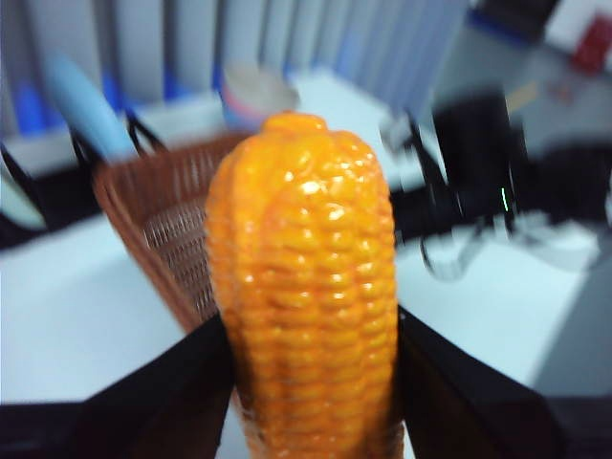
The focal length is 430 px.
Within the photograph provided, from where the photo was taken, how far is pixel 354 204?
95 mm

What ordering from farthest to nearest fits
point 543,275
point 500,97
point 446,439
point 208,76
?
point 208,76 > point 543,275 > point 500,97 > point 446,439

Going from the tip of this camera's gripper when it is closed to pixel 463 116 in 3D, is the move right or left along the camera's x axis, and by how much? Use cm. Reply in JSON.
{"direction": "right", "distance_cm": 11.4}

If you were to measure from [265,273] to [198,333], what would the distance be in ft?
0.09

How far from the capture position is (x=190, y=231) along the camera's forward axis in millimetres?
433

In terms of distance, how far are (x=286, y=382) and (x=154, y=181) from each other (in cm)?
33.2

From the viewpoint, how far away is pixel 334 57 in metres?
1.24

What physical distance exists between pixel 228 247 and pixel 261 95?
73.8cm

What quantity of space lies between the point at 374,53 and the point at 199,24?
0.58 meters

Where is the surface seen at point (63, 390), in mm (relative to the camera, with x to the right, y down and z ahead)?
(-260, 167, 454)

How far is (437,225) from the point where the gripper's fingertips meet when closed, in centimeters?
25.9

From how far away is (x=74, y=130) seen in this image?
0.62 meters

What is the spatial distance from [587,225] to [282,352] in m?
0.34

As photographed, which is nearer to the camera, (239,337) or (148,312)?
(239,337)

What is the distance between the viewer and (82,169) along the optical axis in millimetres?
671

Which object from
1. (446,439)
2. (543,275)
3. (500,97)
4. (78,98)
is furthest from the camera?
(543,275)

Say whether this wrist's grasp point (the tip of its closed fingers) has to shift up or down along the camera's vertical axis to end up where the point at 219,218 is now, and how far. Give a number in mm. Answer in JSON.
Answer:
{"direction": "up", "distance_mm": 30}

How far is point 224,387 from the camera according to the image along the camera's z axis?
0.367 ft

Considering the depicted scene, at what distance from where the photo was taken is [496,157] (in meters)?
0.34

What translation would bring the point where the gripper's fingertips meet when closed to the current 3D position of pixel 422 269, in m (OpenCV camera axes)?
(0.185, 0.039, 0.603)

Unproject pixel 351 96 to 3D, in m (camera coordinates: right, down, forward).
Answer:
(0.102, -0.361, 1.168)

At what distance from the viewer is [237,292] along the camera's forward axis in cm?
9.8

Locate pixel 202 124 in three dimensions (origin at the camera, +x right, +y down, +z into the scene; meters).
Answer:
(-0.225, -0.214, 0.881)

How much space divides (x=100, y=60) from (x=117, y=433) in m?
0.85

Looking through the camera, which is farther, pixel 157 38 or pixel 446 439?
pixel 157 38

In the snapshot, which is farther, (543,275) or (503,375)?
(543,275)

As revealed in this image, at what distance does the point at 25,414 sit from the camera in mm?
55
